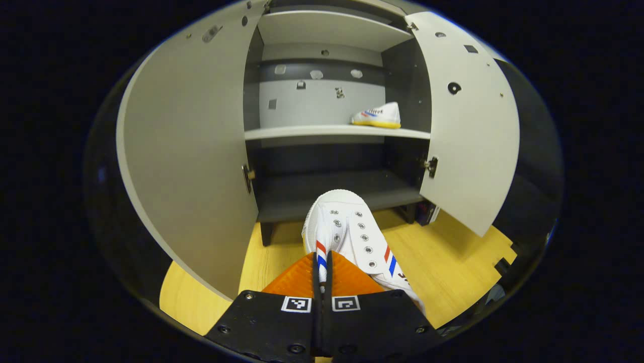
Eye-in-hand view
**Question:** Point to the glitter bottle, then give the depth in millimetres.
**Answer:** not in frame

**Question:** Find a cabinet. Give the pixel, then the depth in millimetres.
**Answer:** [327, 132], 293 millimeters

